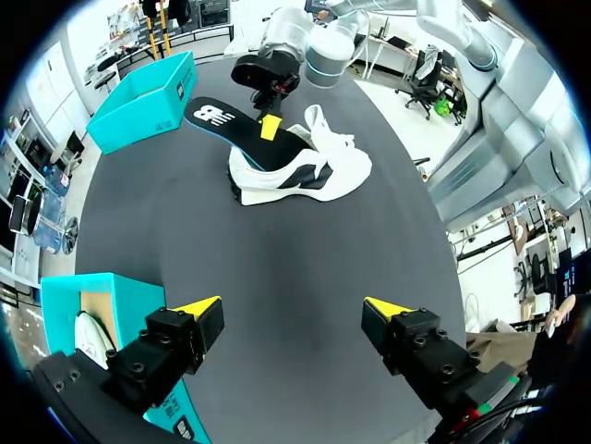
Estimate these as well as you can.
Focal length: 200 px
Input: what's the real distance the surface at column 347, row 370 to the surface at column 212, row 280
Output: Approximately 0.288 meters
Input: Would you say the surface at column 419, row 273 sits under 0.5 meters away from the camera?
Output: Yes
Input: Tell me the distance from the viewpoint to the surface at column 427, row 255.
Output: Approximately 0.373 meters
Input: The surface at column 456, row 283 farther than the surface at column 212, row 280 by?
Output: Approximately 0.053 meters
